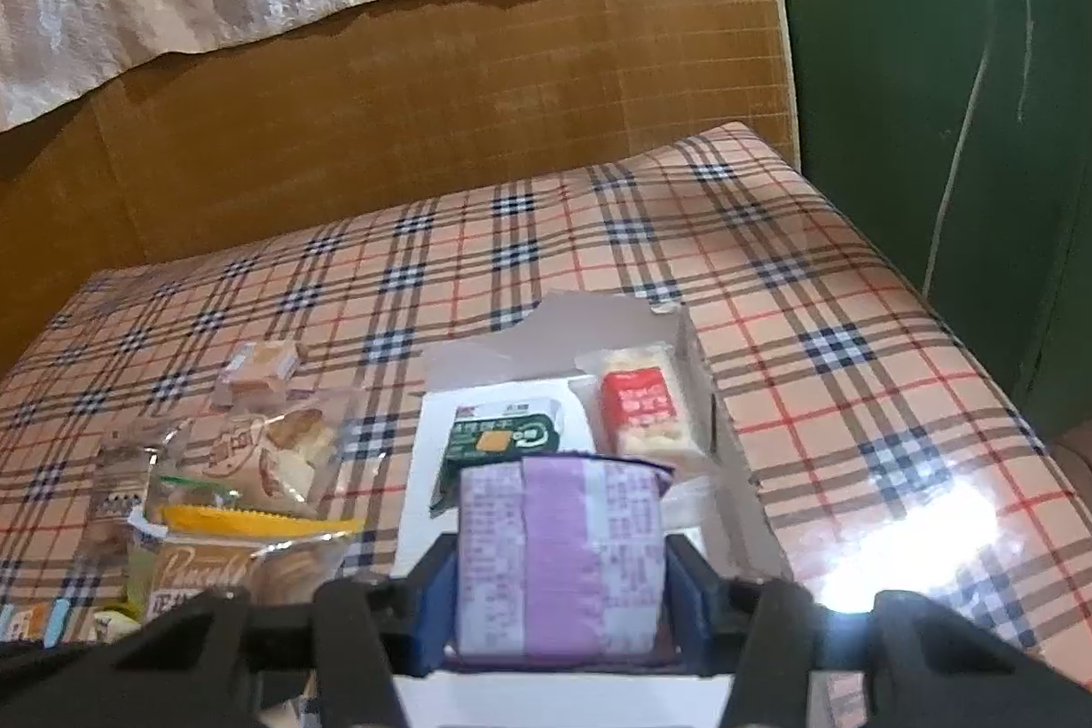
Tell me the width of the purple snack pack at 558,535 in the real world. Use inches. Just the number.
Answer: 1.6
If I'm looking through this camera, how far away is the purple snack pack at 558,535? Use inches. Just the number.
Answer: 5.1
